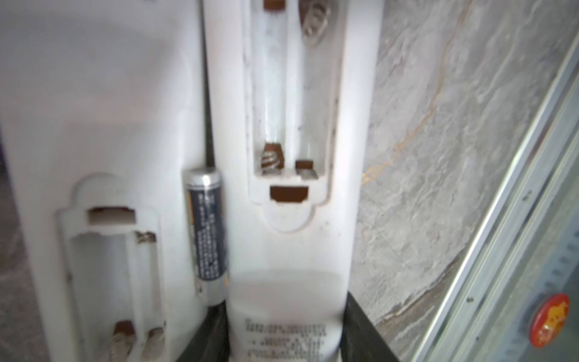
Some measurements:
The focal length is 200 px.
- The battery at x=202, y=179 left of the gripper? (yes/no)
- Yes.
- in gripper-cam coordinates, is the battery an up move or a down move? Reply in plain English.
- I'd say up.
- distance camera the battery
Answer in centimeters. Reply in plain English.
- Roughly 5.8 centimeters.
